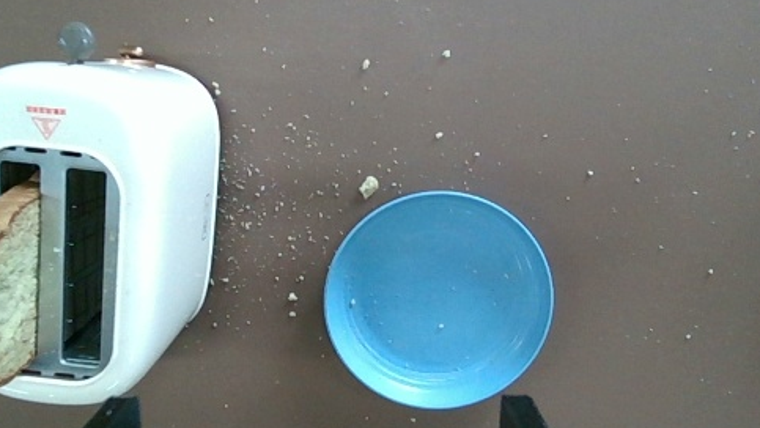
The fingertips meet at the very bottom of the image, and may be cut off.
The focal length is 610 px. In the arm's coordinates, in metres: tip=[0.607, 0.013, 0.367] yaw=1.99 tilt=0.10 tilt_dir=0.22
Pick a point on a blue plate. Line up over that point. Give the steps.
Blue plate: pixel (438, 293)
Where the gripper would land: (357, 170)
Error right in the image ≈ 0.069 m
Error up in the image ≈ -0.112 m
Image right, in the arm's axes = (cos(yaw), sin(yaw)) = (cos(1.99), sin(1.99)) = (-0.407, 0.913)
Image up, in the arm's axes = (-sin(yaw), cos(yaw)) = (-0.913, -0.407)
Move = error right × image right + error up × image up = 0.069 × (-0.407, 0.913) + (-0.112) × (-0.913, -0.407) = (0.074, 0.109) m
New position = tip + move = (0.607, 0.013) + (0.074, 0.109) = (0.681, 0.122) m
Length of the move = √(0.074² + 0.109²) = 0.132 m
Lined up before moving (within 0.02 m)? 0.132 ≥ 0.02, so no
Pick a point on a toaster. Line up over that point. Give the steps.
Toaster: pixel (115, 136)
Where the gripper would land: (357, 170)
Error right in the image ≈ -0.140 m
Error up in the image ≈ 0.052 m
Image right, in the arm's axes = (cos(yaw), sin(yaw)) = (cos(1.99), sin(1.99)) = (-0.407, 0.913)
Image up, in the arm's axes = (-sin(yaw), cos(yaw)) = (-0.913, -0.407)
Move = error right × image right + error up × image up = -0.140 × (-0.407, 0.913) + 0.052 × (-0.913, -0.407) = (0.010, -0.149) m
New position = tip + move = (0.607, 0.013) + (0.010, -0.149) = (0.617, -0.136) m
Length of the move = √(0.010² + (-0.149)²) = 0.149 m
Lined up before moving (within 0.02 m)? 0.149 ≥ 0.02, so no
